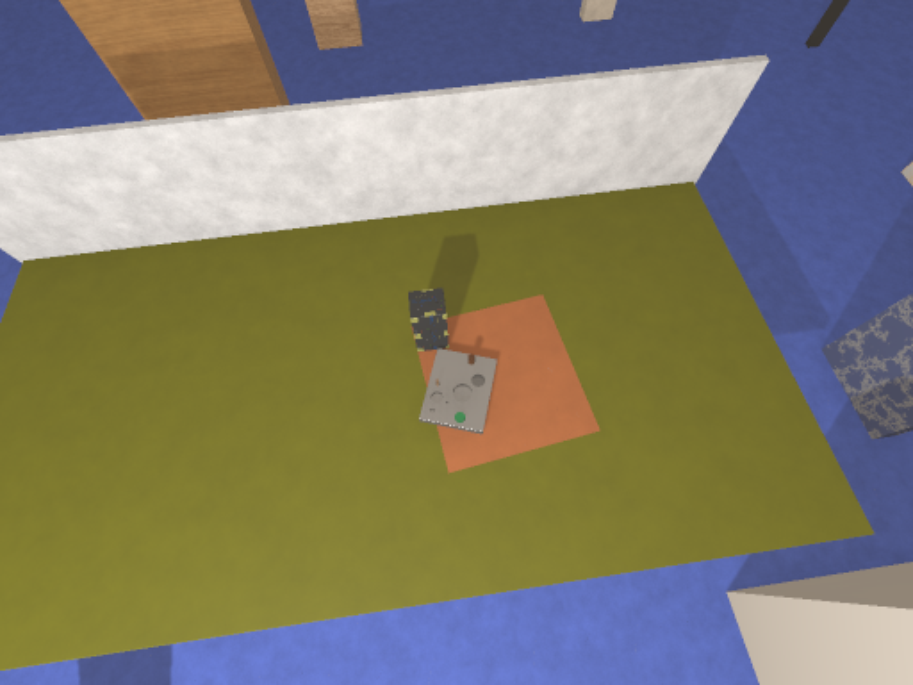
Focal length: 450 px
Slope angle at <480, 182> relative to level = 90 degrees
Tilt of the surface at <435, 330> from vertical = 0 degrees
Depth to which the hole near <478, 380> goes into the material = 19 mm
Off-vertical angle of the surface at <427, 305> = 89 degrees
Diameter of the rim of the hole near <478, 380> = 30 mm
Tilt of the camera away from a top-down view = 27 degrees
